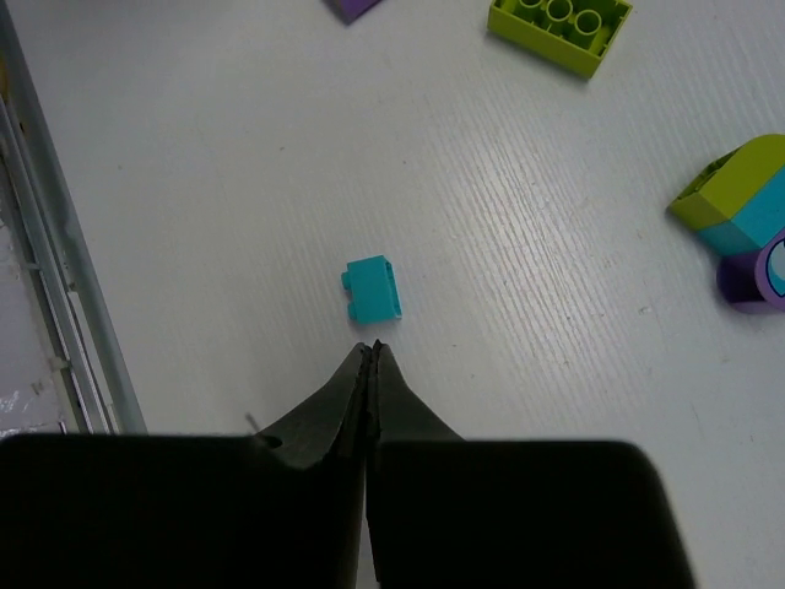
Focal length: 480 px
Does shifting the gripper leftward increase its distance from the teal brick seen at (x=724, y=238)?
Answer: yes
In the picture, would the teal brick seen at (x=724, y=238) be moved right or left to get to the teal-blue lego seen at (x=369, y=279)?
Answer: left
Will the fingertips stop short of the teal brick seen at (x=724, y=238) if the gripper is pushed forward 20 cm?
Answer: no
